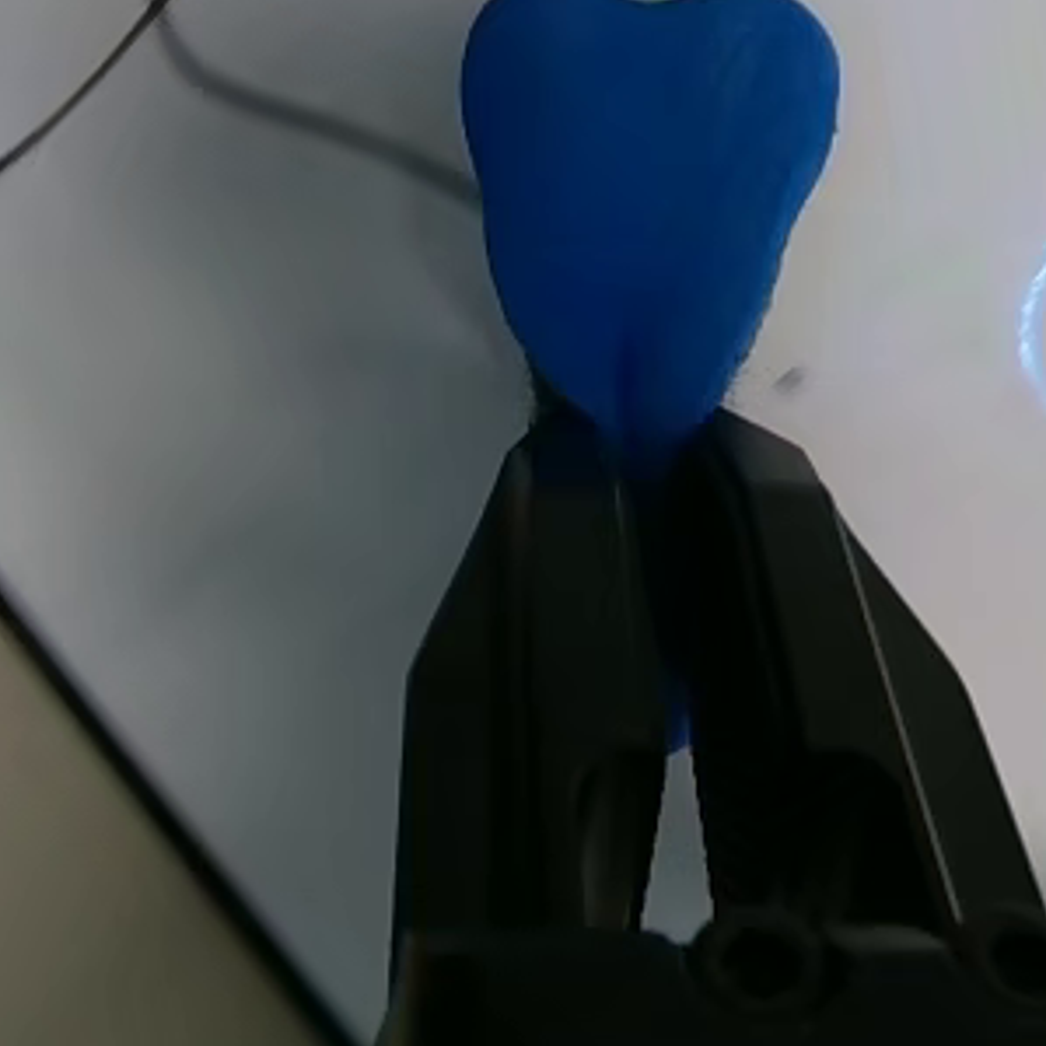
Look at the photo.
Looking at the eraser, how wide is it?

roughly 2.8cm

Work out how long the eraser is.

roughly 4.0cm

Quick one: depth of the eraser?

roughly 11.8cm

